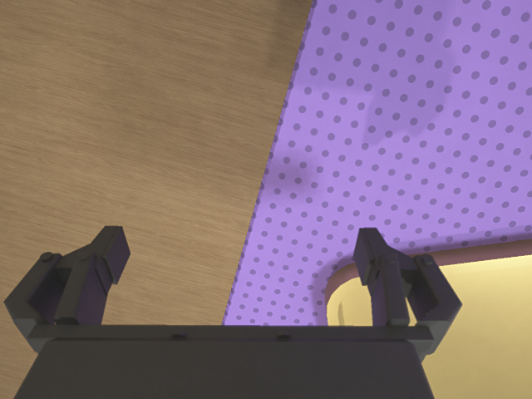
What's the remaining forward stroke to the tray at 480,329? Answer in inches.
0.8 in

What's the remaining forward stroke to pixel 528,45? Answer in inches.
2.8 in

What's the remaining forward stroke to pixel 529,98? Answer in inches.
2.5 in

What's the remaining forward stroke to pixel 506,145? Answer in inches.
2.3 in

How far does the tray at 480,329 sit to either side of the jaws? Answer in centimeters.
16.4 cm right

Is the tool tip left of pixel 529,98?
yes

